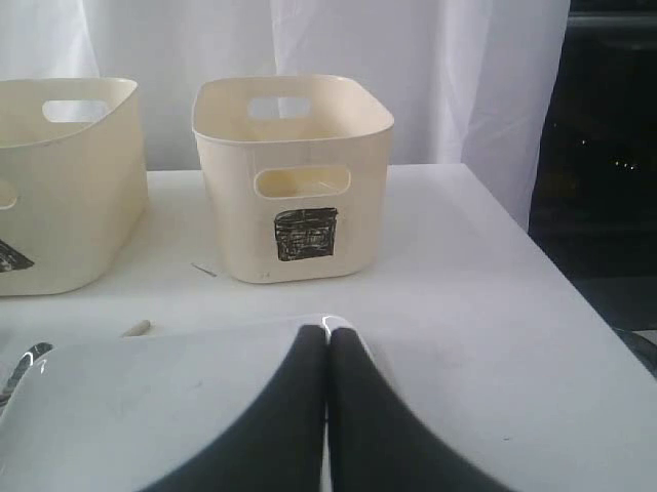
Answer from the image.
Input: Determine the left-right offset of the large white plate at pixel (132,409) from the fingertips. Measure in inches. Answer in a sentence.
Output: I'd say 5.0 inches left.
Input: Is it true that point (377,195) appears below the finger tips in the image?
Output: No.
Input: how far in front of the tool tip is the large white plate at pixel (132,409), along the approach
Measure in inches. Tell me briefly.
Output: 6.9 inches more.
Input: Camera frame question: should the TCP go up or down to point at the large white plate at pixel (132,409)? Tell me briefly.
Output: Down in the wrist-cam view.
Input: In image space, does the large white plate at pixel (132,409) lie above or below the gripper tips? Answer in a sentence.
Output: In the frame, the large white plate at pixel (132,409) is below the gripper tips.
